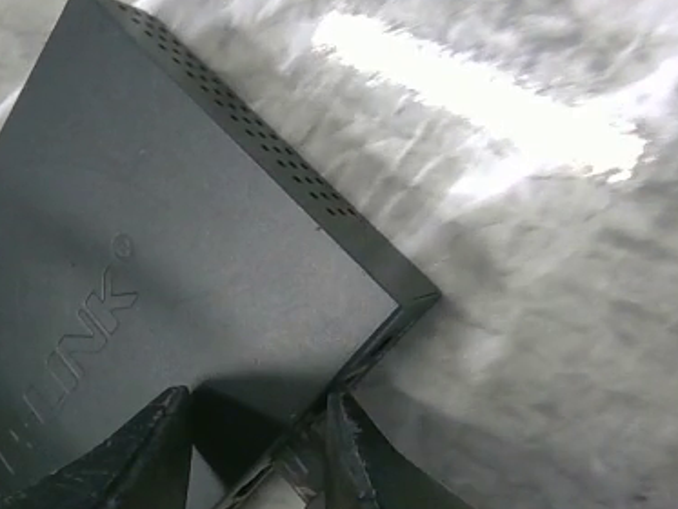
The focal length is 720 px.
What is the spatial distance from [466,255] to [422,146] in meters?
0.02

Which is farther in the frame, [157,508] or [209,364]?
[209,364]

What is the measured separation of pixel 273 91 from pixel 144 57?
3.0cm

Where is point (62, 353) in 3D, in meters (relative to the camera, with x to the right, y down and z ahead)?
(-0.064, 0.023, 0.160)

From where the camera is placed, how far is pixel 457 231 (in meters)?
0.15

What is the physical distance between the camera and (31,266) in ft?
0.53

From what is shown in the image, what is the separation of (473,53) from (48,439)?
0.421 feet

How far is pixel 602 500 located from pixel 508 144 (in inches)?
2.80

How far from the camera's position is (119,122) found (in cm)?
15.0

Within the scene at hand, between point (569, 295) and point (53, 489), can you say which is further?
point (569, 295)

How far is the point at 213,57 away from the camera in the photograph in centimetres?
17.1

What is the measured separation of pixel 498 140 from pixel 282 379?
0.205 ft

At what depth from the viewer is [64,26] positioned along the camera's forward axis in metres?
0.15

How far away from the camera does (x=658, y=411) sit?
134 mm

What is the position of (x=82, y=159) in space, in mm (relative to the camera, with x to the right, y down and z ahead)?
(-56, -21, 155)

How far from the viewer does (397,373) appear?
15.4 cm

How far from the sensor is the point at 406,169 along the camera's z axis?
152 mm

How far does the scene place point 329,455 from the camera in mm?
132

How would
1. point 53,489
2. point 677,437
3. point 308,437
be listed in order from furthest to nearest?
point 308,437 → point 677,437 → point 53,489

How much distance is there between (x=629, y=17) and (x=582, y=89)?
1.4cm

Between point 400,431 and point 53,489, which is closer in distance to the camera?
point 53,489

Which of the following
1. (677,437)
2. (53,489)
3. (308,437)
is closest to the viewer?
(53,489)

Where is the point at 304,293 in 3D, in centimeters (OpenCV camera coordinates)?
(-0.7, 0.7, 13.4)
